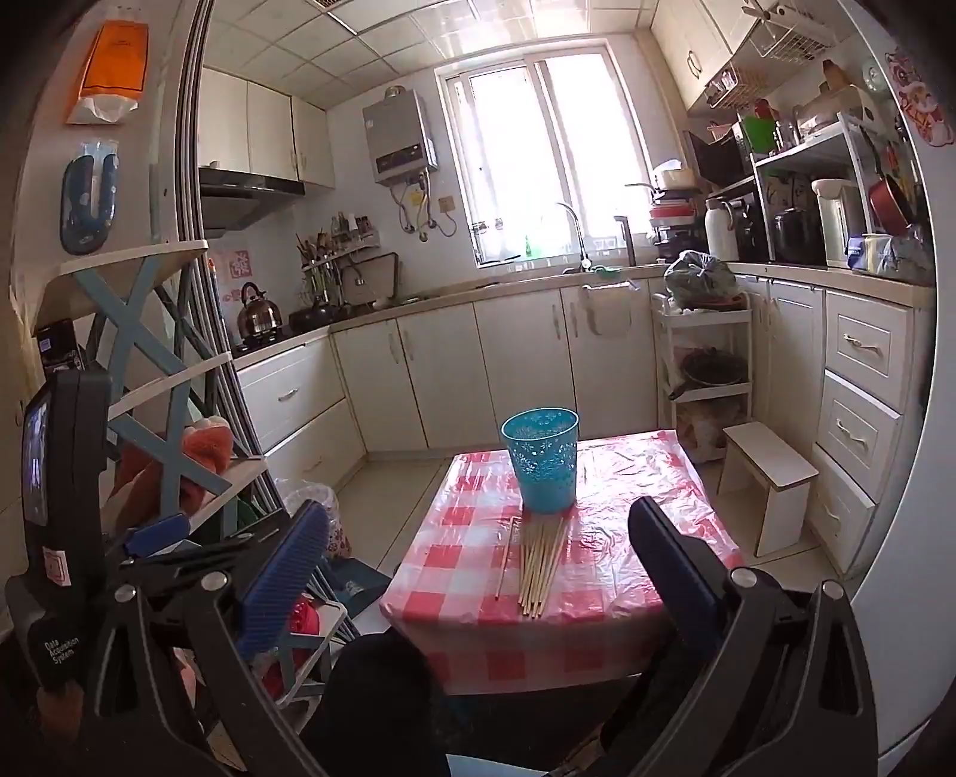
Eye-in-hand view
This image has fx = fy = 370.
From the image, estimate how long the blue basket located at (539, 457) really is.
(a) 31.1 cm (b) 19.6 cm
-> (b)
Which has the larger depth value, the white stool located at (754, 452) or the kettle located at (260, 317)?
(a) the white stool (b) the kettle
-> (b)
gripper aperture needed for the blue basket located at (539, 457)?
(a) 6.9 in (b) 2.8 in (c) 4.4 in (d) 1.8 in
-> (c)
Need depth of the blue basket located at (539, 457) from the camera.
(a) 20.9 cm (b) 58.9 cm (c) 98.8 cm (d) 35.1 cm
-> (b)
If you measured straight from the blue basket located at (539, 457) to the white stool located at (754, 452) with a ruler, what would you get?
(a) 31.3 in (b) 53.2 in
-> (a)
